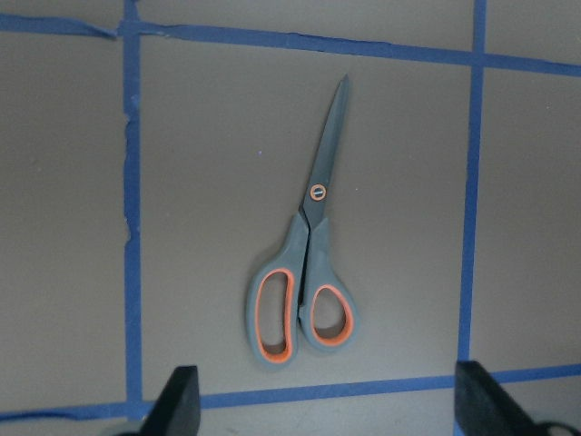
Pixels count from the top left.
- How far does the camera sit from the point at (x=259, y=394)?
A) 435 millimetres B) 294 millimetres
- B) 294 millimetres
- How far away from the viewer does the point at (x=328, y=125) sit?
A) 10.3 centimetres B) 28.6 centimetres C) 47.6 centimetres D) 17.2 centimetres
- B) 28.6 centimetres
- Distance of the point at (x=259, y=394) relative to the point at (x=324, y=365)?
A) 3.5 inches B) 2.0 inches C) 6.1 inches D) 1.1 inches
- B) 2.0 inches
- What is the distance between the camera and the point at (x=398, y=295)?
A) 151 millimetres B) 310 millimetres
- B) 310 millimetres
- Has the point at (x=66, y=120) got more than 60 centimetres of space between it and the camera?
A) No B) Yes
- A) No
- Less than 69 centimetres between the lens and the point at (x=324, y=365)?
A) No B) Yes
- B) Yes
